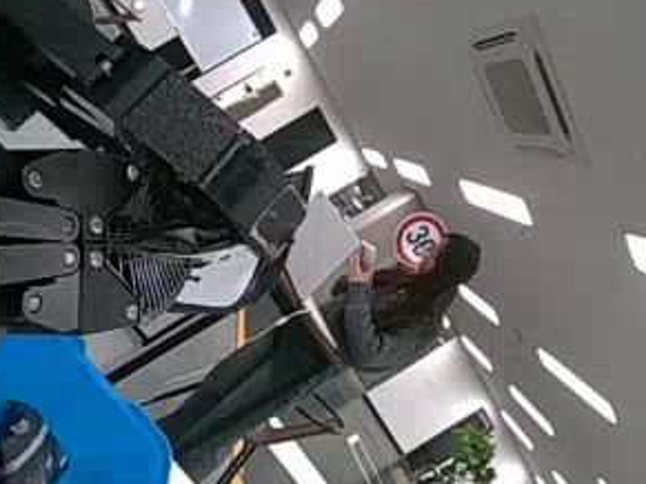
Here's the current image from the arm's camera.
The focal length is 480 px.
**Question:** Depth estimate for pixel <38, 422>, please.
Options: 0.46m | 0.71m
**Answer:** 0.46m

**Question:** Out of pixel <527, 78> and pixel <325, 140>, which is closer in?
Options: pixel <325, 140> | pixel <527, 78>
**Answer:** pixel <527, 78>

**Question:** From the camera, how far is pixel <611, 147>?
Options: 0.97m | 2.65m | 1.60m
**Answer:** 2.65m

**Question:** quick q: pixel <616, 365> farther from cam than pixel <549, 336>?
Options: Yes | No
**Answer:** No

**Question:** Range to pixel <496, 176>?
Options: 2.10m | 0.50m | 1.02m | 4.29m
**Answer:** 4.29m

